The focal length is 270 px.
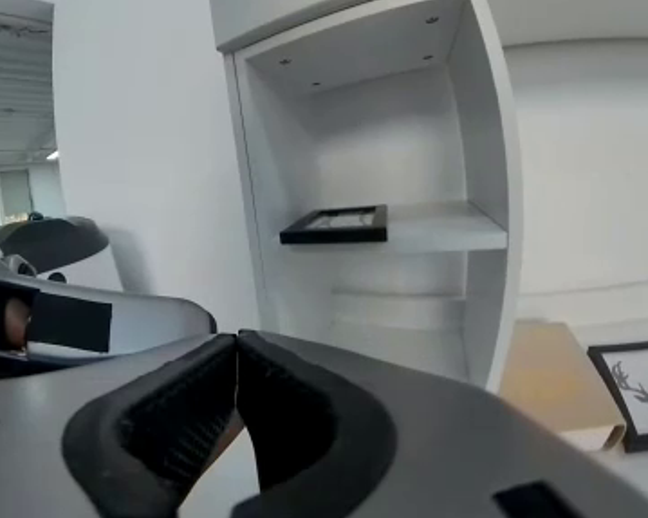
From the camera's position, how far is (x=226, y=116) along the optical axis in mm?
555

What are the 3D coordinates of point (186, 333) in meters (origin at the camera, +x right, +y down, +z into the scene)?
(-0.056, 0.034, 0.107)

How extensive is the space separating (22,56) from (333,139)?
266.5 centimetres

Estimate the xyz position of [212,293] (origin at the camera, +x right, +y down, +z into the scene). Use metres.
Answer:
(-0.315, 0.109, 0.752)

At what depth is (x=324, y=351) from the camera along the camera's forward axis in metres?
0.10

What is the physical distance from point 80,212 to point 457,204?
1435 millimetres

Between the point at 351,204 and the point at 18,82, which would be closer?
the point at 351,204

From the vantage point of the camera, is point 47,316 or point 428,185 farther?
point 428,185

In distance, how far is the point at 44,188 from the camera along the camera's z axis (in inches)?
146.52

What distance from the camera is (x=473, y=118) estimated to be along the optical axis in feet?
1.09

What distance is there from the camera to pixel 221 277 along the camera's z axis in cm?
71.7

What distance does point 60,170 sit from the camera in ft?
3.04

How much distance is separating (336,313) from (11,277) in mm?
600

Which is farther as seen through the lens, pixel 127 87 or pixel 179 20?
pixel 127 87

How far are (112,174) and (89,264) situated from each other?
0.40 meters

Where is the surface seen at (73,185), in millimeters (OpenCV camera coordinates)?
(-1176, -306, 907)

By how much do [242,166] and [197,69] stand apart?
46.7 cm

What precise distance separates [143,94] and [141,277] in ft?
2.16

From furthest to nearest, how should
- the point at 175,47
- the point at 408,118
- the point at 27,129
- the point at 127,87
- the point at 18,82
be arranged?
1. the point at 27,129
2. the point at 18,82
3. the point at 127,87
4. the point at 175,47
5. the point at 408,118

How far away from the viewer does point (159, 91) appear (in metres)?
0.59

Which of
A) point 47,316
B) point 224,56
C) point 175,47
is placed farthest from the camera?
point 175,47

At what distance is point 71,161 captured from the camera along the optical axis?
0.87 metres

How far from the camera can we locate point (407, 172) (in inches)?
19.50
